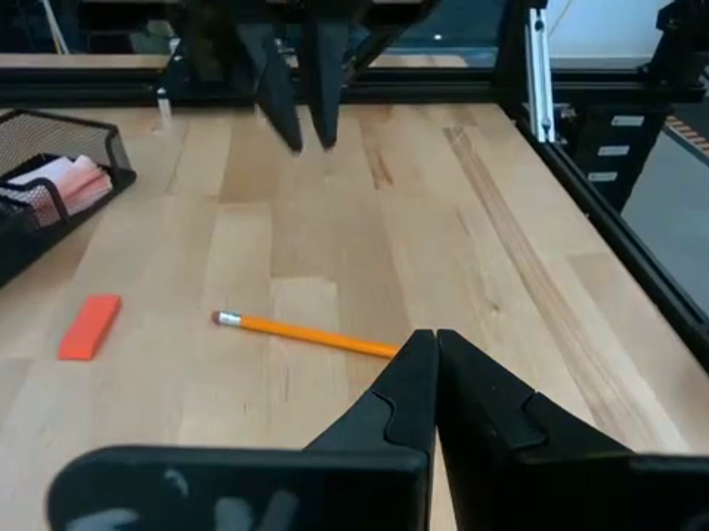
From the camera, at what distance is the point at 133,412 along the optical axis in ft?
0.888

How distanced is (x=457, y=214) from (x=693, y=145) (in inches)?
103.89

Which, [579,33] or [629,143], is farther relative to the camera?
[579,33]

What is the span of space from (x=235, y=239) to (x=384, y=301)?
5.29 inches

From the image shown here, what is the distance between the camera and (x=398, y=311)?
0.333 meters

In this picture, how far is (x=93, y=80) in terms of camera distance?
0.588 metres

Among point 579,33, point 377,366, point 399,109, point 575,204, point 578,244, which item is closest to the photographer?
point 377,366

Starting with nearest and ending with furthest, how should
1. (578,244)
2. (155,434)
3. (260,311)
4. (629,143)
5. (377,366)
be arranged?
(155,434) → (377,366) → (260,311) → (578,244) → (629,143)

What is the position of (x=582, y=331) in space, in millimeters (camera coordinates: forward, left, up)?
(325, -159, -46)

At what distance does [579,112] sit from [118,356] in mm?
612

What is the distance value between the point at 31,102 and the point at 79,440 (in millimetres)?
466

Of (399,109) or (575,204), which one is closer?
(575,204)

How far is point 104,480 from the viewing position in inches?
1.45

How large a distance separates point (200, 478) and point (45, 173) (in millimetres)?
465

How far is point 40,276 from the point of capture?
35.1 centimetres

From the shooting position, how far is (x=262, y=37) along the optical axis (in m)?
0.220

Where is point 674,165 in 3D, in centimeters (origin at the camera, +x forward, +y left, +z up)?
(221.2, -153.5, 47.9)

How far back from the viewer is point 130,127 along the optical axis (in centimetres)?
52.8

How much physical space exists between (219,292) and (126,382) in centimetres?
8.5

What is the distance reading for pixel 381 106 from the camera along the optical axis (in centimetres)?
59.2

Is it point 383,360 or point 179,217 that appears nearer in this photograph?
point 383,360

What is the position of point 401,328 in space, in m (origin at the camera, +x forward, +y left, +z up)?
(0.323, -0.032, -0.043)

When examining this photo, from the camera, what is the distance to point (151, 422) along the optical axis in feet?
0.873
